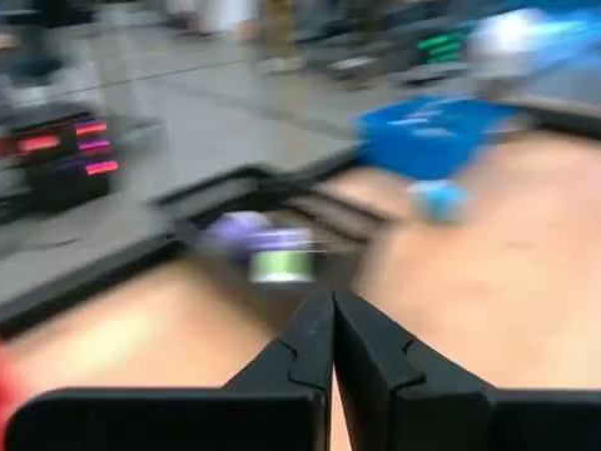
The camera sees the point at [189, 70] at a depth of 179.5 inches.
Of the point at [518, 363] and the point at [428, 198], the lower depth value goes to the point at [518, 363].
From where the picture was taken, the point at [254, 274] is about 10.8 inches away.
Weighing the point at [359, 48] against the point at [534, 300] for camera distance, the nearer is the point at [534, 300].
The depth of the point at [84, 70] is 134.6 inches.
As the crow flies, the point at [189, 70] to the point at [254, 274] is 188.9 inches.
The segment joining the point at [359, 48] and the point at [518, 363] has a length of 156.8 inches.
